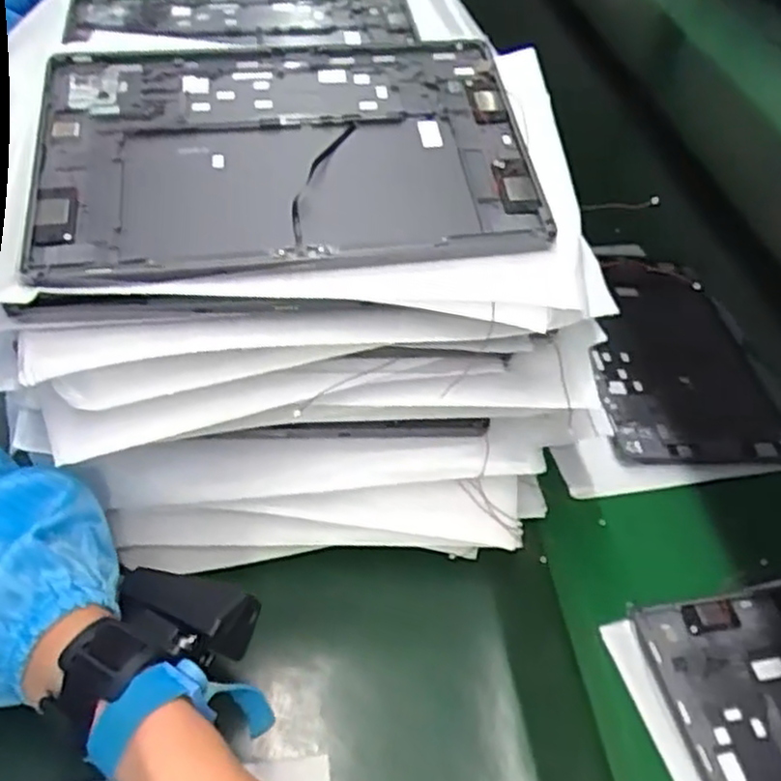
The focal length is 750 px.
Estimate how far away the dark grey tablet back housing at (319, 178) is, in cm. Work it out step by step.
Endpoints: (32, 178), (530, 161)
Real span ≈ 26.4 cm
Span in pixels = √((530 - 32)² + (178 - 161)²) = 498 px
Distance = focal length × real span / span in pixels = 750 × 26.4 / 498 = 39.8 cm
